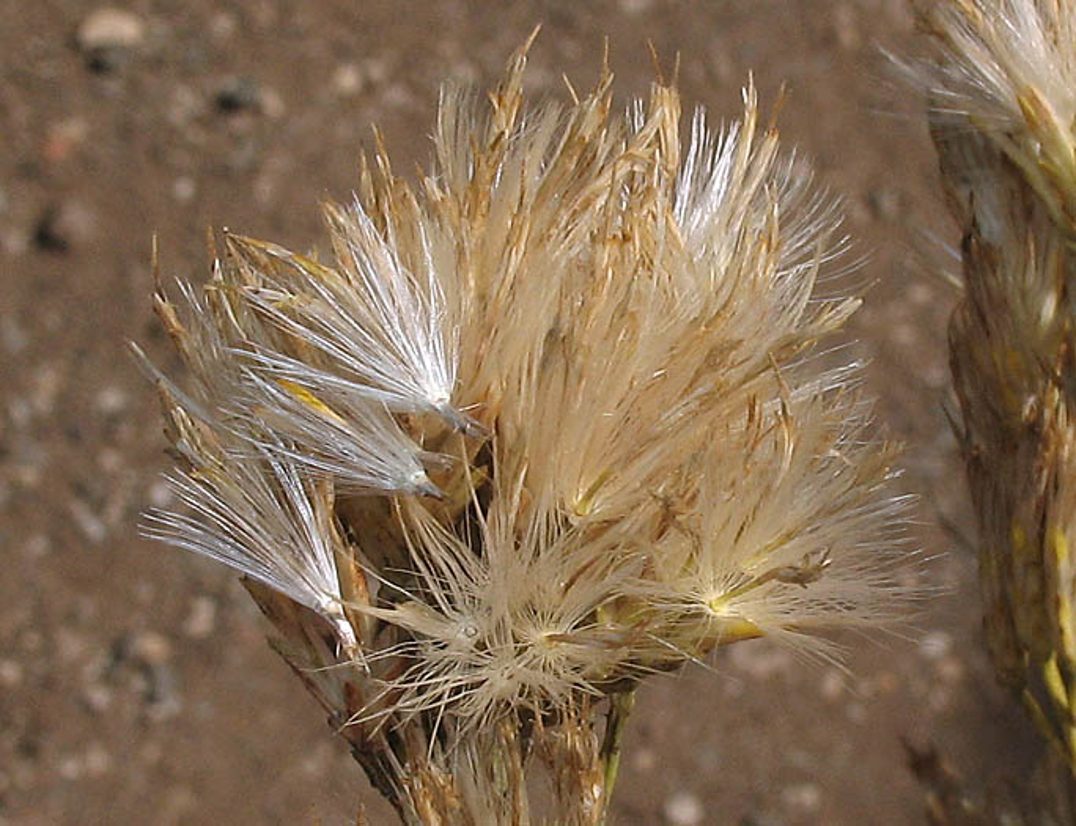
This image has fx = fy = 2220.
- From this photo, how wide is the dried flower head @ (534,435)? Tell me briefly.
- That'd be about 2.2 cm.
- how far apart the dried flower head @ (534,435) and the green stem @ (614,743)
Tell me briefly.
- It's about 1.1 cm.
